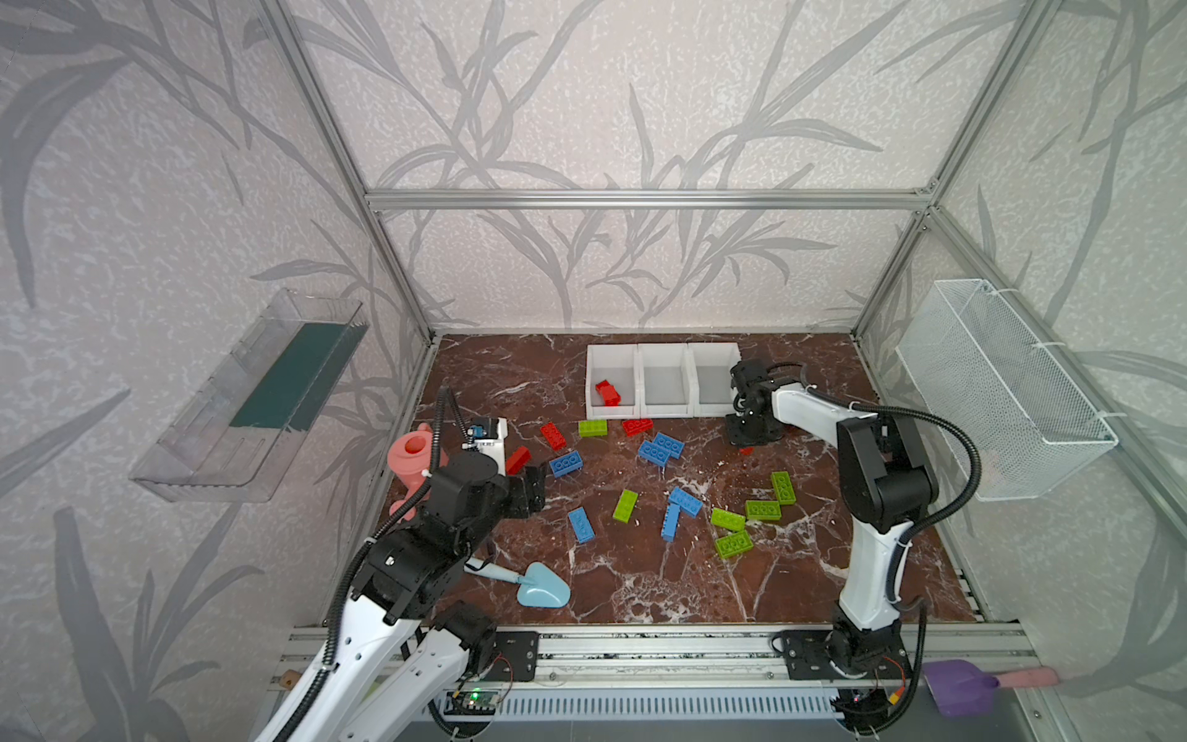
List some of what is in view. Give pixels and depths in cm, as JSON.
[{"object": "red lego", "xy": [557, 440], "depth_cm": 99.8}, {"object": "green lego right flat", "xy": [755, 508], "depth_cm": 89.6}, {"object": "green lego upright", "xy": [786, 495], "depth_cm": 91.6}, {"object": "red lego below bins", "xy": [634, 427], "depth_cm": 102.1}, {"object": "green lego", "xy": [622, 511], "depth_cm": 90.8}, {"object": "blue lego upright", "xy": [671, 524], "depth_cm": 87.1}]
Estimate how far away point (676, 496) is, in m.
0.920
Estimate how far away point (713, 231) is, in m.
1.050
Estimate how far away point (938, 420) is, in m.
0.521
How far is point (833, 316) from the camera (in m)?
1.251
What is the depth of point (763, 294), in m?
1.190
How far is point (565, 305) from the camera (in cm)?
121.3
